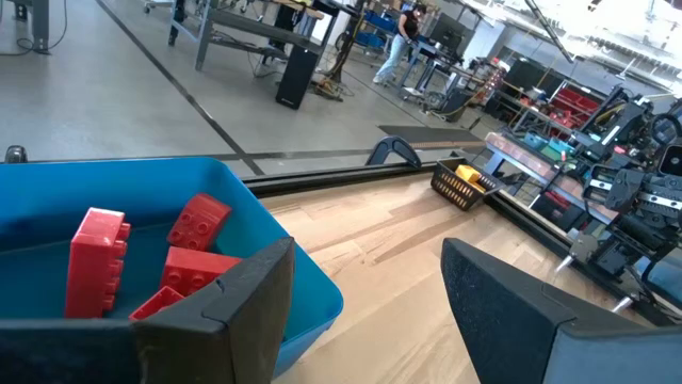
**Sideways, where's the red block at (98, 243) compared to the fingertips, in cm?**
14.3 cm left.

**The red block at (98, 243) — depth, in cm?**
18.5 cm.

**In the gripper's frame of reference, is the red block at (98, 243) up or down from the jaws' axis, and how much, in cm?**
3.2 cm down.

